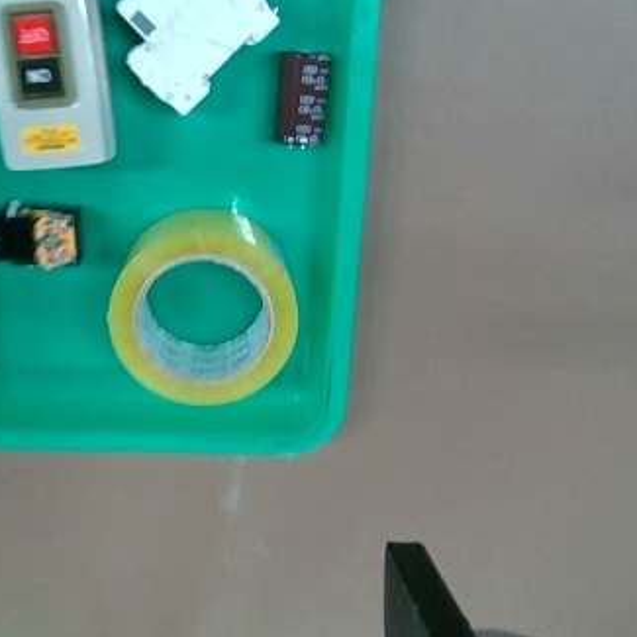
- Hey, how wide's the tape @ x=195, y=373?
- Around 108 millimeters across.
